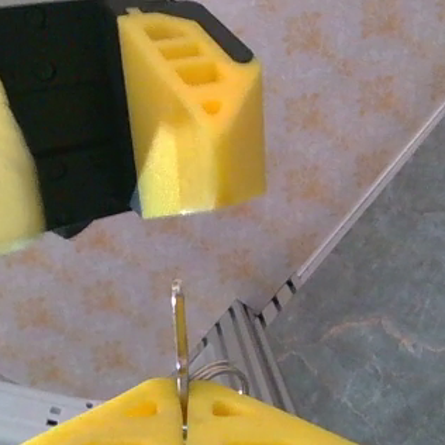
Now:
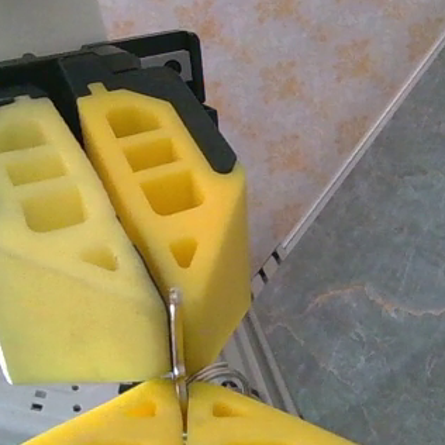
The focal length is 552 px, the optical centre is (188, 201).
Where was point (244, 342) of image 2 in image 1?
[255, 369]
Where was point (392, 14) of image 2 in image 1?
[416, 53]
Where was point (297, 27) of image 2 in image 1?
[323, 60]
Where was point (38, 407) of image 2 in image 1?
[55, 421]
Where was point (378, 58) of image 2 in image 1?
[400, 95]
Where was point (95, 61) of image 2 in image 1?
moved
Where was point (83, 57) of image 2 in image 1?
moved
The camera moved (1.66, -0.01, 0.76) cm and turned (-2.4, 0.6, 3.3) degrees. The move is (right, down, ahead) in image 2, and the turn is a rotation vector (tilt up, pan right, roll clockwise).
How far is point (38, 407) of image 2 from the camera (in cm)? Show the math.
In image 1: (55, 421)
Lens distortion: small
Corrected for the turn = (55, 421) rotated by (2.4, -0.6, -3.3) degrees = (63, 402)
Shift in x = 63 − 38 = 25 px
Pixels from centre = 63 − 188 = -125 px
Depth = (focal length × move right − pixels from centre × move ahead) / shift = (552 × 1.66 − (-125) × 0.76) / 25 = (916.32 − (-95)) / 25 = 1011.32 / 25 = 40.5 cm
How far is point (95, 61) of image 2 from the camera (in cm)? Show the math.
In image 1: it moved, so can't triangulate
Depth by eye ≈ 13.5 cm
